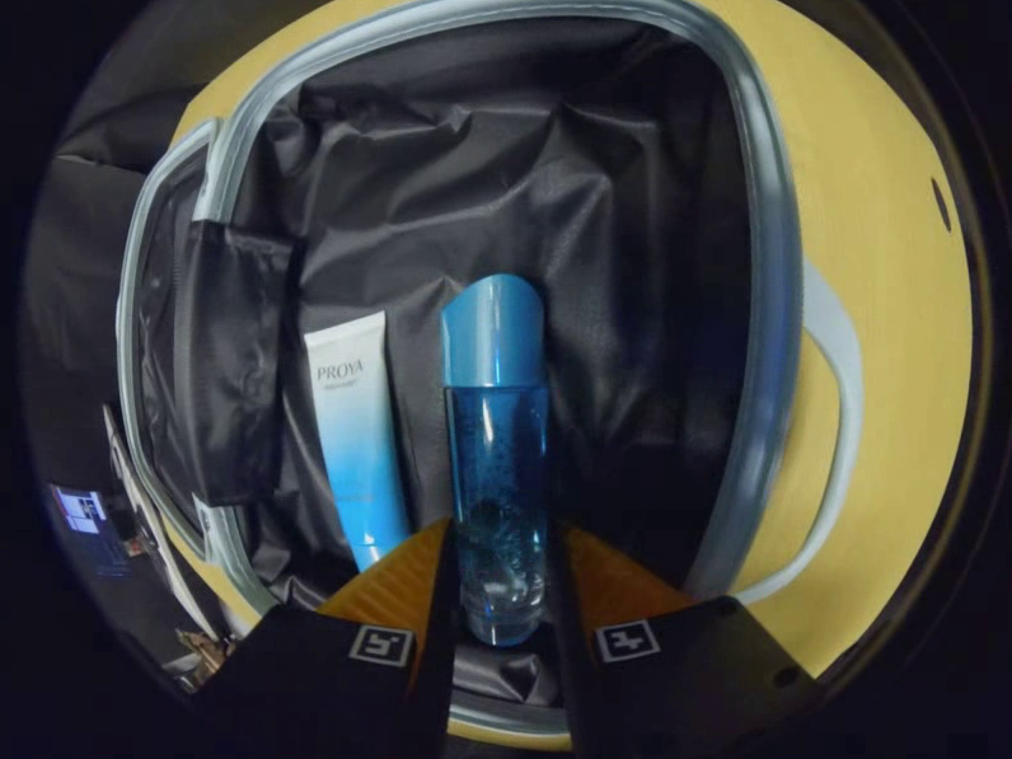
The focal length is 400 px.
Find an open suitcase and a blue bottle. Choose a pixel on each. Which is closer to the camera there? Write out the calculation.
Open suitcase: at (768, 299), depth ~ 8.8 cm
Blue bottle: at (496, 439), depth ~ 12.7 cm
Comparison: 8.8 < 12.7
Closer to the camera: open suitcase
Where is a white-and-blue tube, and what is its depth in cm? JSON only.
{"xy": [354, 426], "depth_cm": 16.5}
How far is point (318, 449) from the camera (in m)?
0.17
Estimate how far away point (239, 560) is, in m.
0.15
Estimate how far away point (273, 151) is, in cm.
16.7
